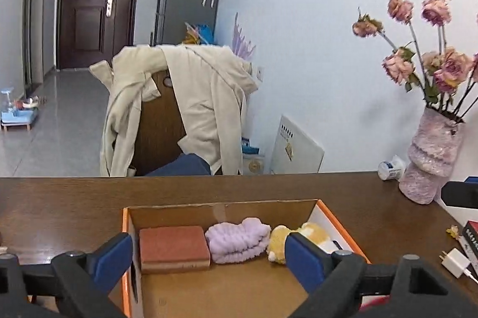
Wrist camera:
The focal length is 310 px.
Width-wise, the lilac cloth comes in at 5.7 cm.
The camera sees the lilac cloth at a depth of 43.6 cm.
